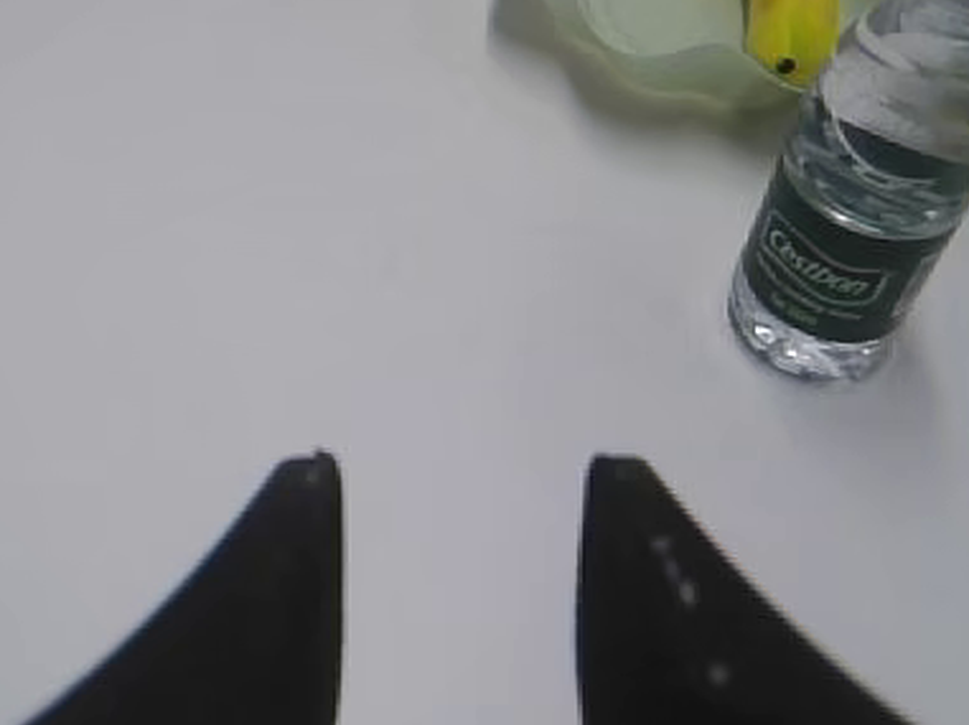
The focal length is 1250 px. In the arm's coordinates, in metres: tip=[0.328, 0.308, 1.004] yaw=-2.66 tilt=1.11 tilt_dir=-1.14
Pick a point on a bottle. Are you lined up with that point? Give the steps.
Bottle: at (876, 156)
Where the gripper would land if lowered straight down: below the picture
Gap right in the picture ~ 0.137 m
Gap up in the picture ~ 0.202 m
Picture right, in the arm's axes = (cos(yaw), sin(yaw)) = (cos(-2.66), sin(-2.66)) = (-0.886, -0.463)
Picture up, in the arm's axes = (-sin(yaw), cos(yaw)) = (0.463, -0.886)
Move = gap right * picture right + gap up * picture up = 0.137 * (-0.886, -0.463) + 0.202 * (0.463, -0.886) = (-0.028, -0.242) m
New position = tip + move = (0.328, 0.308) + (-0.028, -0.242) = (0.300, 0.066) m
Length of the move = sqrt((-0.028)**2 + (-0.242)**2) = 0.244 m
Lined up (within 0.02 m)? 0.244 >= 0.02, so no
